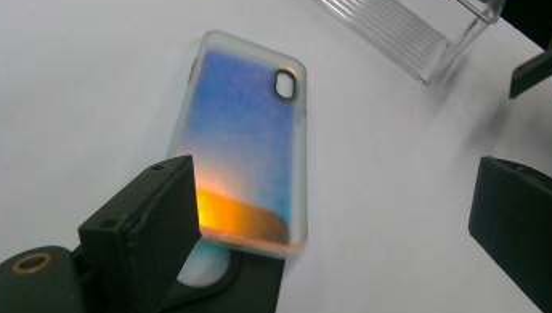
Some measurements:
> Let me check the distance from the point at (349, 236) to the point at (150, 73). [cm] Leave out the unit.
15.6
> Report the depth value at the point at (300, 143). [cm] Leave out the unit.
22.6
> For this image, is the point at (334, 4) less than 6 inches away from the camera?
no
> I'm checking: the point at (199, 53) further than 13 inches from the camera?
no
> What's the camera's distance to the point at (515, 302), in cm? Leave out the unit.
21.6
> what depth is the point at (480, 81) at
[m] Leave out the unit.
0.337
